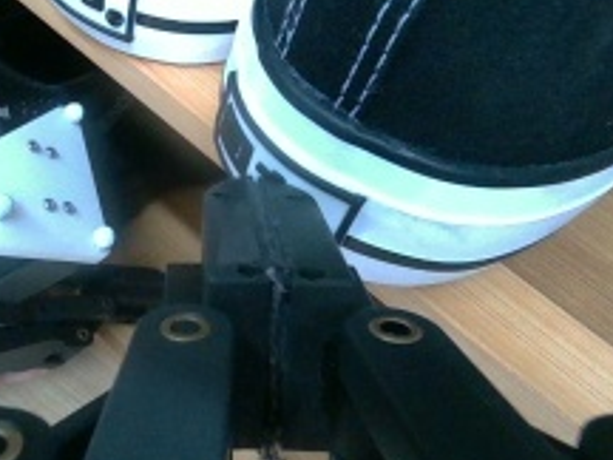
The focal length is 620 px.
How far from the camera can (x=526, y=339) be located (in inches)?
4.94

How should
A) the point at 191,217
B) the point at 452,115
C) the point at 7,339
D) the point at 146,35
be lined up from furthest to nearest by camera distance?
the point at 191,217
the point at 7,339
the point at 146,35
the point at 452,115

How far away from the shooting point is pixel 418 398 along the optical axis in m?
0.065

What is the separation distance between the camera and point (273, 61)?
111 mm

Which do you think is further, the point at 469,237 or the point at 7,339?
the point at 7,339

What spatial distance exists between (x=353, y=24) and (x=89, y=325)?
18.1 cm

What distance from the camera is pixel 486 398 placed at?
0.215 feet

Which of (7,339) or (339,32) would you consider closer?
(339,32)

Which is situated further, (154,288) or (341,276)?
(154,288)

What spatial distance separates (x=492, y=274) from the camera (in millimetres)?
131

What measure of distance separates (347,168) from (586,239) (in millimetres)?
69

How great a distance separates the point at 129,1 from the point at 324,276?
0.076 m

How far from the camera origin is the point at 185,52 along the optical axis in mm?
132

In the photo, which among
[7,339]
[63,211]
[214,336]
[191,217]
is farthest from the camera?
[191,217]

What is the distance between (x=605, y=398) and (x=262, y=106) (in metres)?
0.081

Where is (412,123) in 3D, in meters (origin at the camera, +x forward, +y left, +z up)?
(0.104, -0.017, 0.017)

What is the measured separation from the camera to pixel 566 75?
0.307ft

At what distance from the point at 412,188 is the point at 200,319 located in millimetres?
48

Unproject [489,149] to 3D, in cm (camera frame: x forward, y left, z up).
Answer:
(10.3, -2.8, 1.3)

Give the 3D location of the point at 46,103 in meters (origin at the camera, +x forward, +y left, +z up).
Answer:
(0.220, 0.098, 0.048)

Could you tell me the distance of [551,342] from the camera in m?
0.127

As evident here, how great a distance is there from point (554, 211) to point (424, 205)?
0.022 meters

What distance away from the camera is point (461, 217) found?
11.0 centimetres
